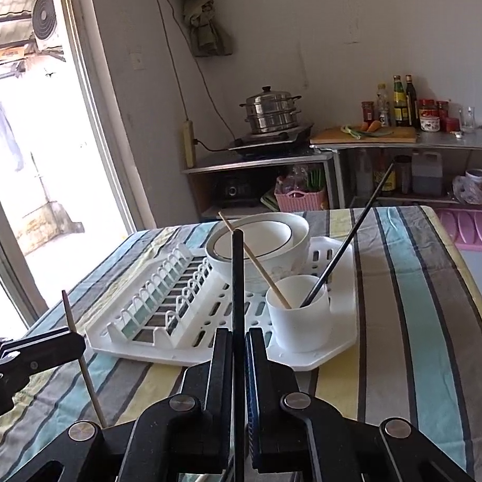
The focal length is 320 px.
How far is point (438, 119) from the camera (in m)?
1.154
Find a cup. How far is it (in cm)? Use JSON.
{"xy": [302, 330], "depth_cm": 32.6}
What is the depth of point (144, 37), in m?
1.229
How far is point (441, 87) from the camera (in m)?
1.167
